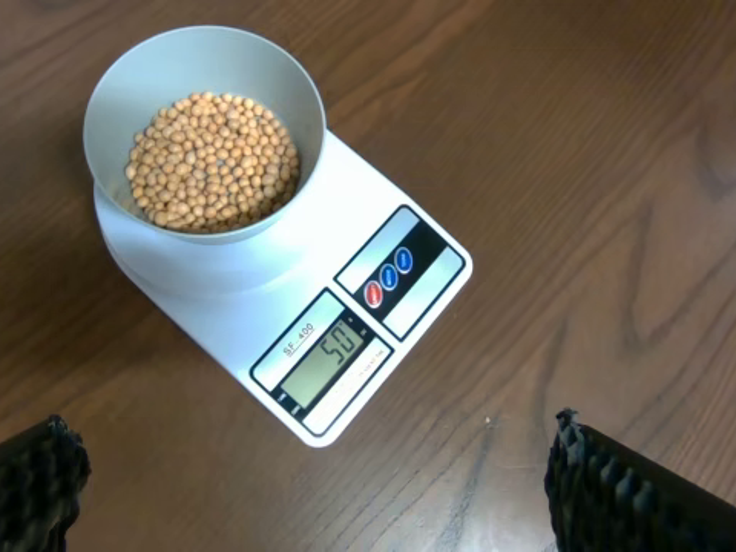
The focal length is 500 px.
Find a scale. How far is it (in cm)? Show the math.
Position in the image: (308, 298)
Edge pixels: (110, 68), (402, 360)
Size in the image = √((402 - 110)² + (360 - 68)²) = 413 px
Actual size ≈ 22.4 cm
Distance = focal length · actual size / size in the image = 500 · 22.4 / 413 = 27.1 cm
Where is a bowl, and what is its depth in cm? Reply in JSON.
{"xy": [216, 60], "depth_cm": 28.1}
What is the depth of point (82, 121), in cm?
33.6
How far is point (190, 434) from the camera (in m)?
0.287
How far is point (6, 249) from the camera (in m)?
0.309
